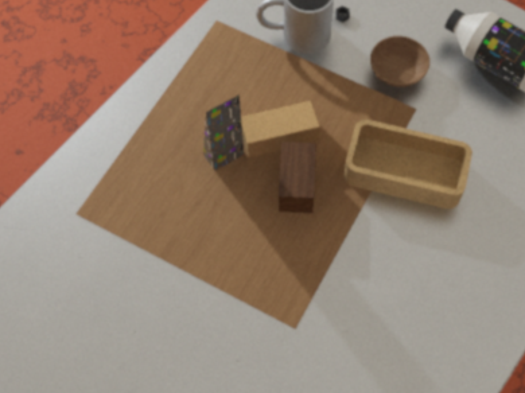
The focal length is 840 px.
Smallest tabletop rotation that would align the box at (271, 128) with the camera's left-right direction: 15 deg
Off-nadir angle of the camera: 26 deg
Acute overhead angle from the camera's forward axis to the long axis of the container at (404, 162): 72 deg
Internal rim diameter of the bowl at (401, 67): 7.6 cm
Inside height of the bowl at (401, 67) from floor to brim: 2.1 cm
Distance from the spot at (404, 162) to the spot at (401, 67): 14.8 cm
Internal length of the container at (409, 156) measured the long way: 13.4 cm
